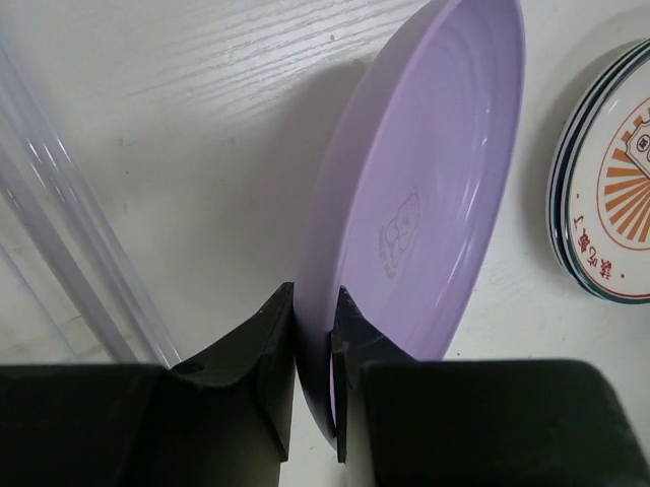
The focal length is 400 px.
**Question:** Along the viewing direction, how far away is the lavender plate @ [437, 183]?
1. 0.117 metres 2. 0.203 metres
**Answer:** 2.

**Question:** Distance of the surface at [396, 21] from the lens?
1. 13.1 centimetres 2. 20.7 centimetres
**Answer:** 2.

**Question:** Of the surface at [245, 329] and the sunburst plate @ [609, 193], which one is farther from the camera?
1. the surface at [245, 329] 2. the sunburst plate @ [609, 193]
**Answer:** 2.

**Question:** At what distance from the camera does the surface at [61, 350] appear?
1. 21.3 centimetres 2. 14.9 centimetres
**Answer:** 1.

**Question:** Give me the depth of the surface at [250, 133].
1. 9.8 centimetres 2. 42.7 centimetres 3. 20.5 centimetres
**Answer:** 3.

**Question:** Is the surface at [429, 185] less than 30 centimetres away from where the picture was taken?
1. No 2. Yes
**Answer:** 2.

